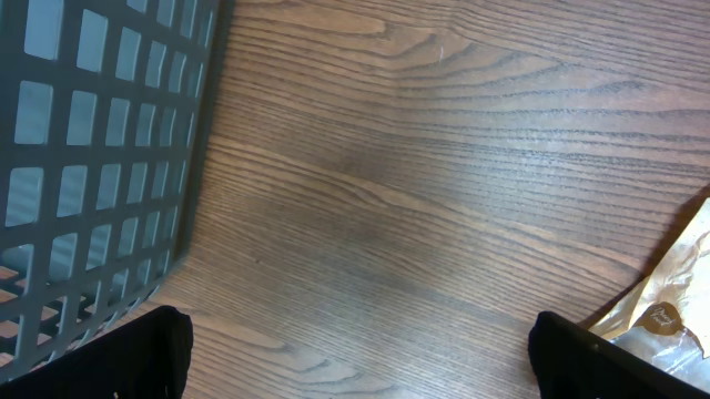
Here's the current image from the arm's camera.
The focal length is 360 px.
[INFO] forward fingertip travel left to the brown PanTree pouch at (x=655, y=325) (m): 0.108
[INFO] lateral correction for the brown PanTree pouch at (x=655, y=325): right
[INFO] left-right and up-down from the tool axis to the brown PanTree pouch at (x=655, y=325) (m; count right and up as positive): [0.201, -0.109]
